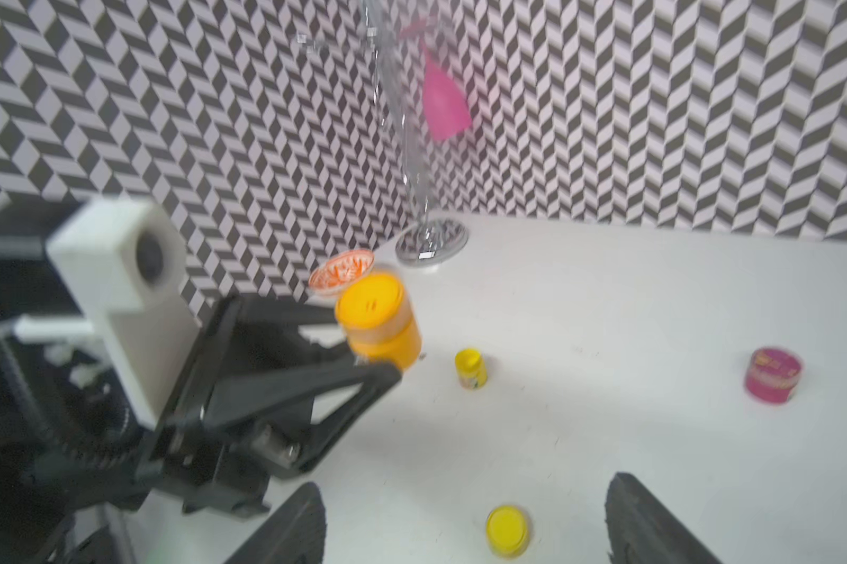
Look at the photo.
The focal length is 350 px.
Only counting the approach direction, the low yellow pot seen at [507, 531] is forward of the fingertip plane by 105 mm.
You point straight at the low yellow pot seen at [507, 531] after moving 47 mm right and 186 mm down.
